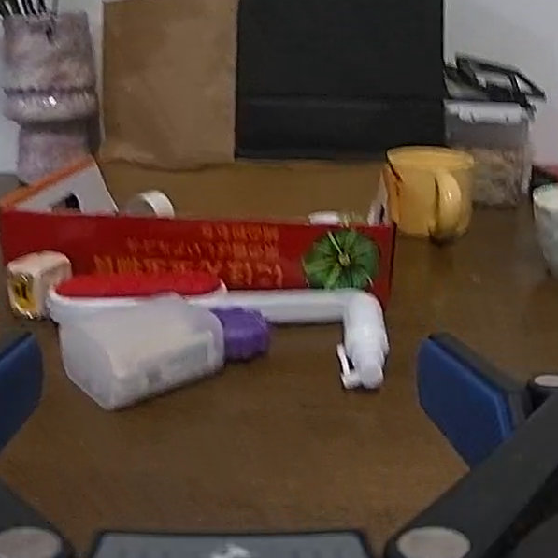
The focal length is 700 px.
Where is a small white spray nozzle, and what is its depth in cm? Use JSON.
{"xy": [363, 341], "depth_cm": 43.1}
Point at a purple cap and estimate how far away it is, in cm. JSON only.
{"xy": [244, 335], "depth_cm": 45.0}
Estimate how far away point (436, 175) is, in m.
0.69
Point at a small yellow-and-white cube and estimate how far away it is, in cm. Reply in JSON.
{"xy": [31, 285], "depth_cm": 51.2}
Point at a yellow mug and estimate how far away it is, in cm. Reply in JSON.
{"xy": [433, 192], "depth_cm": 69.6}
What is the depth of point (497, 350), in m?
0.45
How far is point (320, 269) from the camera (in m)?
0.53
